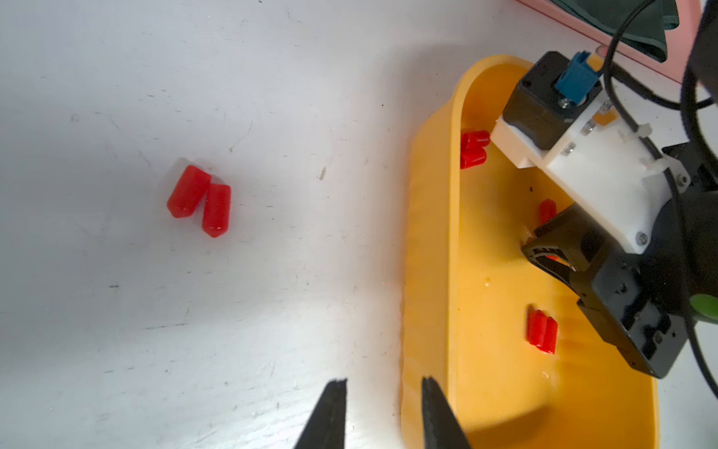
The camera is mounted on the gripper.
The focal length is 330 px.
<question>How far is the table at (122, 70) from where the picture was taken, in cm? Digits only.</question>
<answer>16.7</answer>
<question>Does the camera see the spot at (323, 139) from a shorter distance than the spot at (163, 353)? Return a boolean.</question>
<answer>false</answer>
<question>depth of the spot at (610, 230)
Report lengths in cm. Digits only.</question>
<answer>15.1</answer>
